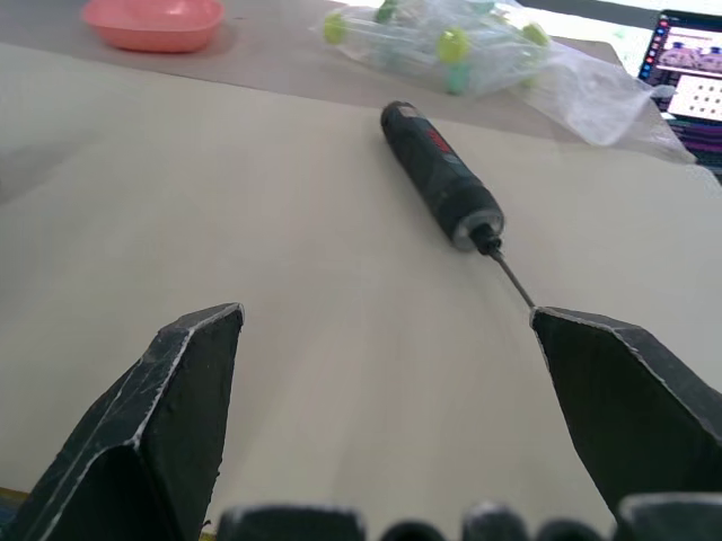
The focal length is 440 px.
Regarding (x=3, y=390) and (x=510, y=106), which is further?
(x=510, y=106)

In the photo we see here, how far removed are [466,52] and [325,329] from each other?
37.8 centimetres

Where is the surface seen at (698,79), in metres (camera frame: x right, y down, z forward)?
(0.582, -0.326, 0.758)

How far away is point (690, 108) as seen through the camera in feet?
2.55

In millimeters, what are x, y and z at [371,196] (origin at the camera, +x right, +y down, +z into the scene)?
(6, -51, 318)

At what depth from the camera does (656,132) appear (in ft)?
1.46

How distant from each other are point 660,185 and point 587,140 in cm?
7.8

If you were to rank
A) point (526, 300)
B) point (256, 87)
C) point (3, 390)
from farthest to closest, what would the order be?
point (256, 87) → point (526, 300) → point (3, 390)

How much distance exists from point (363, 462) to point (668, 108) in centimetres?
89.4

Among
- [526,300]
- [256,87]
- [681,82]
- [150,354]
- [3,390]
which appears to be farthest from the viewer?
[681,82]

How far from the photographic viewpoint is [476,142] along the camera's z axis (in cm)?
39.0

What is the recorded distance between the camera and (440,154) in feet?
1.03

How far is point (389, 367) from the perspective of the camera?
0.22m

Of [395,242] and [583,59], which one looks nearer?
[395,242]

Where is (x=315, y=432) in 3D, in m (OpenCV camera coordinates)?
(-0.021, 0.072, 0.191)

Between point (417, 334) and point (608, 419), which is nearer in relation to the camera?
point (608, 419)

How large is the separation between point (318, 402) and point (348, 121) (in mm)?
273

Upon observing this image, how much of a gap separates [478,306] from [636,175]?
0.24m

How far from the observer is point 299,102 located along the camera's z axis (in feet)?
1.35

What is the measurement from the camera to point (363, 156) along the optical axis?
35.7 centimetres

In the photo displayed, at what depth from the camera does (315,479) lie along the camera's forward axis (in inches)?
6.98

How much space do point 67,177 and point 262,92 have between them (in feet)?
0.63

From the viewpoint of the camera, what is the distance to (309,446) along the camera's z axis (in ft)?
0.61
